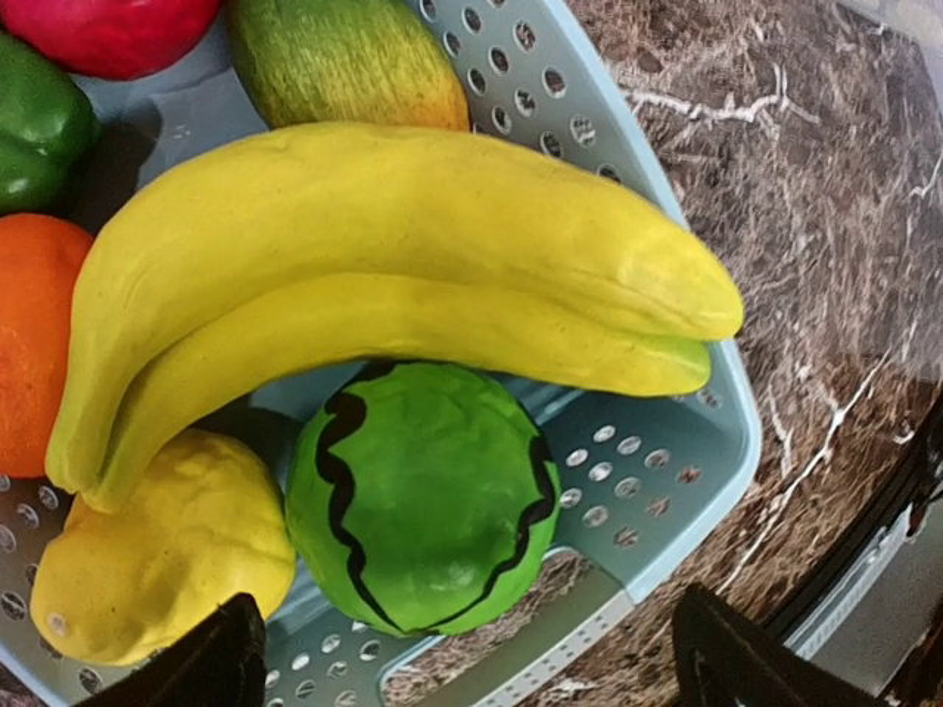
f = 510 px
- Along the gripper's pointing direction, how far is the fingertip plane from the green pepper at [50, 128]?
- ~2.0 inches
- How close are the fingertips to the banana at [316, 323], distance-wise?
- ~2.9 inches
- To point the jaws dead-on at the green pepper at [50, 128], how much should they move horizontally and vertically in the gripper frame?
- 4.5 inches left and 4.1 inches up
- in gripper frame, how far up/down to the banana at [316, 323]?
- 1.9 inches up
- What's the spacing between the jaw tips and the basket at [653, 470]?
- ~3.5 inches
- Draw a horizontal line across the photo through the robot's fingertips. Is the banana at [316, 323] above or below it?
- above
